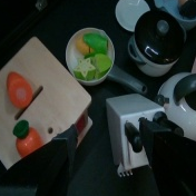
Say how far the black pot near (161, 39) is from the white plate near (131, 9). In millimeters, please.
137 mm
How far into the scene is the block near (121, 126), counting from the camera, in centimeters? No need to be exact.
24 cm
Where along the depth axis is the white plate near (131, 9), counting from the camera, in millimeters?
451 mm
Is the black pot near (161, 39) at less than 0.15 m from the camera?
No
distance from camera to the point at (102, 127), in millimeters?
363 mm
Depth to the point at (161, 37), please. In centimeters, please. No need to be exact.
35 cm
